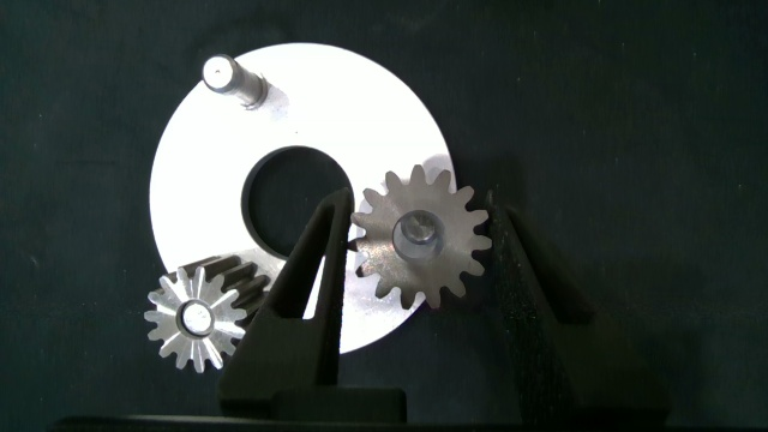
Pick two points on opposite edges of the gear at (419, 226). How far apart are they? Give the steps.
Actual size ≈ 4.2 cm
Edge pixels: (412, 170), (430, 305)
Size in the image = sqrt((430 - 412)^2 + (305 - 170)^2) = 136 px
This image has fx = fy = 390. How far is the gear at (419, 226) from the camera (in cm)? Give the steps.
Distance from the camera = focal length * actual size / size in the image = 390 * 4.2 / 136 = 12.0 cm
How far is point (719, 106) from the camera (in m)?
0.160
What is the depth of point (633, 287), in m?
0.168
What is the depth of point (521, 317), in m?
0.092
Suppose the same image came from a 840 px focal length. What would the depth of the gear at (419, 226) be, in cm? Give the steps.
Distance from the camera = focal length * actual size / size in the image = 840 * 4.2 / 136 = 25.9 cm
